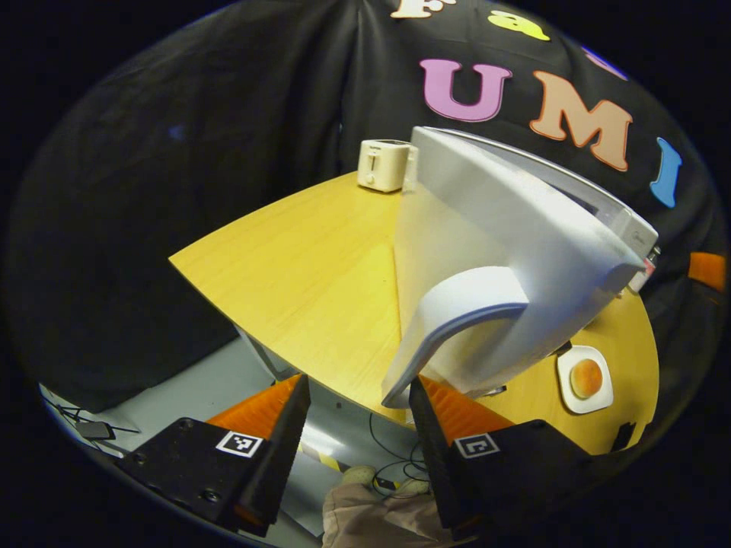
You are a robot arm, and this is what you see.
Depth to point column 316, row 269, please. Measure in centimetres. 37.3 centimetres
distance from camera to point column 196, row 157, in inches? 17.4 inches
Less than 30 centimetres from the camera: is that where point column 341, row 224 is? no
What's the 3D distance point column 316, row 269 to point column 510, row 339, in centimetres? 32.0 centimetres
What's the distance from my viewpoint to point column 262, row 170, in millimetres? 639 millimetres
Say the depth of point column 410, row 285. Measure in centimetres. 28.1 centimetres
